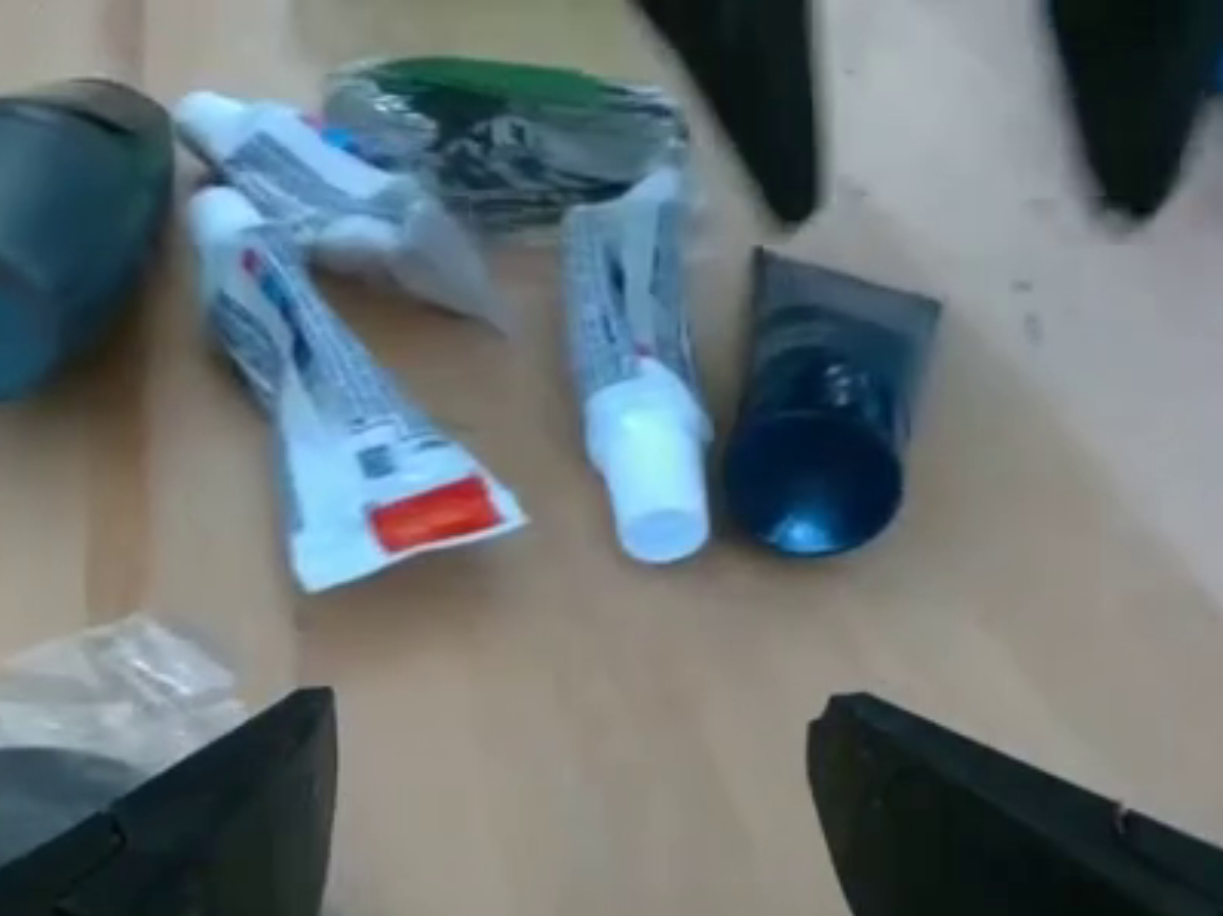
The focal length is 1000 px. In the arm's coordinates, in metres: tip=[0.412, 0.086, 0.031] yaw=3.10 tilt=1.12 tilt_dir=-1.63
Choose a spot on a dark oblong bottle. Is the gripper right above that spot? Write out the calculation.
Dark oblong bottle: pixel (13, 234)
Going straight down, the gripper lands at: (540, 869)
Offset right in the image ≈ -0.083 m
Offset up in the image ≈ 0.082 m
Image right, in the arm's axes = (cos(yaw), sin(yaw)) = (cos(3.10), sin(3.10)) = (-0.999, 0.042)
Image up, in the arm's axes = (-sin(yaw), cos(yaw)) = (-0.042, -0.999)
Move = offset right · image right + offset up · image up = -0.083 · (-0.999, 0.042) + 0.082 · (-0.042, -0.999) = (0.079, -0.085) m
Goal = tip + move = (0.412, 0.086) + (0.079, -0.085) = (0.491, 0.001) m
Length of the move = √(0.079² + (-0.085)²) = 0.116 m
Lined up (within 0.02 m)? 0.116 ≥ 0.02, so no
